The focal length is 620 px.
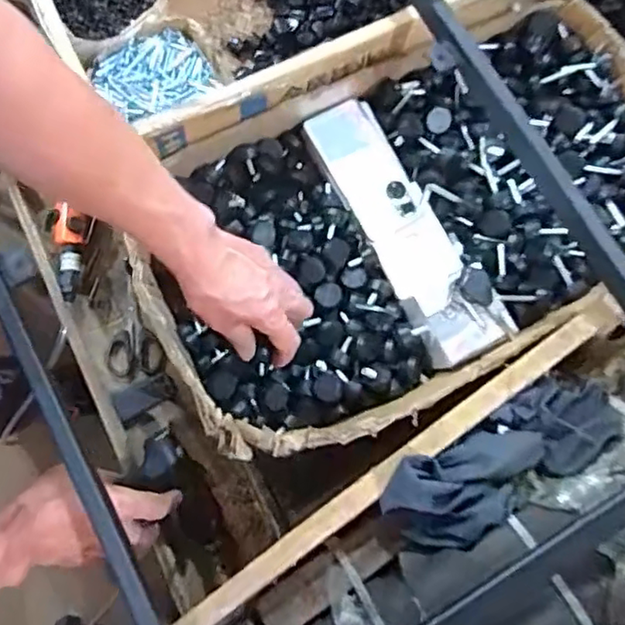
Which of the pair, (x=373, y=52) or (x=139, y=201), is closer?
(x=139, y=201)

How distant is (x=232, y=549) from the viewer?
72.5cm

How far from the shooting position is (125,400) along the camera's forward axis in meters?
0.74

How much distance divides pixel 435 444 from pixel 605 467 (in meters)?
0.15

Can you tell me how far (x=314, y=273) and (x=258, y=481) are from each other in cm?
24.4

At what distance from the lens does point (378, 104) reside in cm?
70.9

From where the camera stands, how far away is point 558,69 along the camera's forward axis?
72.7 cm

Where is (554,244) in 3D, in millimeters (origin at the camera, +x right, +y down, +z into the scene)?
(255, -80, 695)

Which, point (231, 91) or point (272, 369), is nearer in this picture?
point (231, 91)

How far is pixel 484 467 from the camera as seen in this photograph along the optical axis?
56.7cm

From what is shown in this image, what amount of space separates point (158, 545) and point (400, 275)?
0.40 m

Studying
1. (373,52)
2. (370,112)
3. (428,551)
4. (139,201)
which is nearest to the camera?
(139,201)

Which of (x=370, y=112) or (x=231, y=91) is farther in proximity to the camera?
(x=370, y=112)

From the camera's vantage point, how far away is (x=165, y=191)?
0.48m

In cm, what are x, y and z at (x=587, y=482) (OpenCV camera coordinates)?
(22.9, 13.7, 58.8)

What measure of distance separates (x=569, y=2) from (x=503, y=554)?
57.3 cm

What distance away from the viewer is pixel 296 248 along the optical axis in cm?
66.1

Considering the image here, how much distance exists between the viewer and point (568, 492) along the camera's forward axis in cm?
58.4

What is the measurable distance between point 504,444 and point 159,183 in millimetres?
367

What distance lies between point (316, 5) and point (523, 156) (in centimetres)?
35.5

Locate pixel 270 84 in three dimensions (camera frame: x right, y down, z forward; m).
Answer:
(-0.043, -0.230, 0.586)

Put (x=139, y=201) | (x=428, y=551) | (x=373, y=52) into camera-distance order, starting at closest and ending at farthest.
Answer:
(x=139, y=201) < (x=428, y=551) < (x=373, y=52)

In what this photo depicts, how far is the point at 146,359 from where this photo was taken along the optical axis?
0.75 meters
